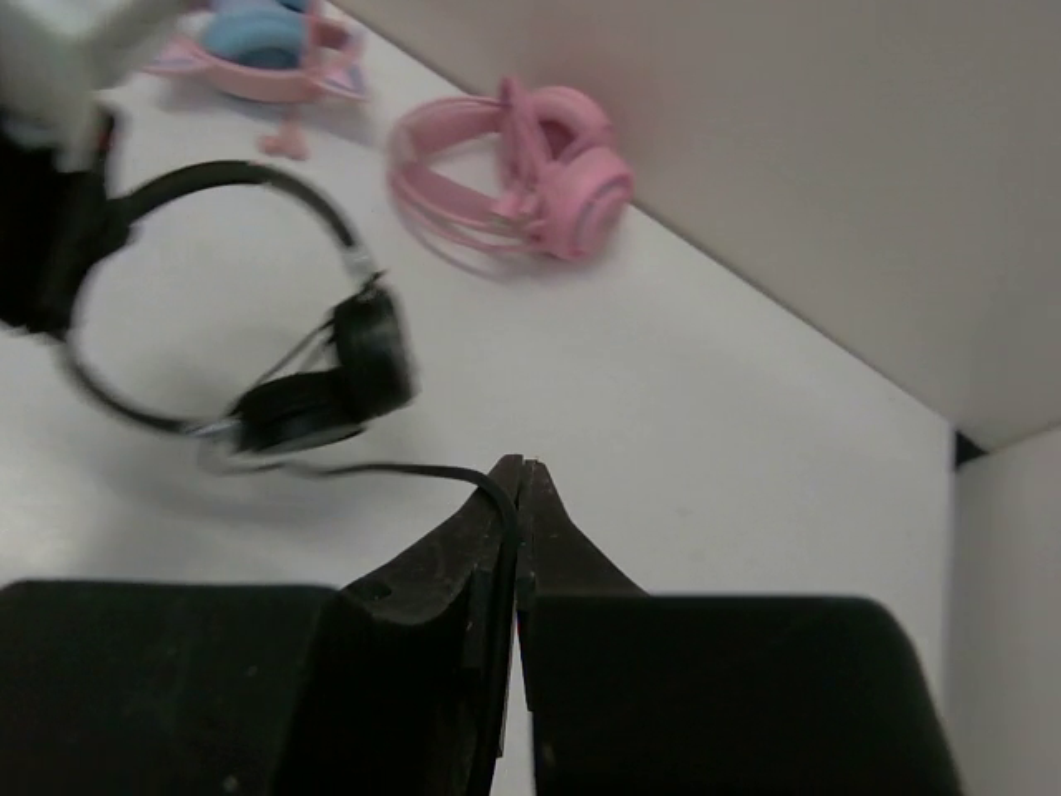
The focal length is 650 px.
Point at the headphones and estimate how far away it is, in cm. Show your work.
Pixel: (561, 203)
Opposite edges: (389, 152), (631, 179)
Span in the image = sqrt((631 - 389)^2 + (179 - 152)^2) = 244 px
Real span: about 21.1 cm
Depth = focal length * real span / span in the image = 650 * 21.1 / 244 = 56.2 cm
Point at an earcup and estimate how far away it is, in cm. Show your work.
Pixel: (249, 37)
Opposite edges: (201, 38), (305, 38)
Span in the image = 305 - 201 = 104 px
Real span: about 8.0 cm
Depth = focal length * real span / span in the image = 650 * 8.0 / 104 = 50.0 cm
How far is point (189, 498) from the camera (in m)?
0.417
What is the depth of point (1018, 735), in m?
0.545
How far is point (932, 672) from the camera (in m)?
0.588
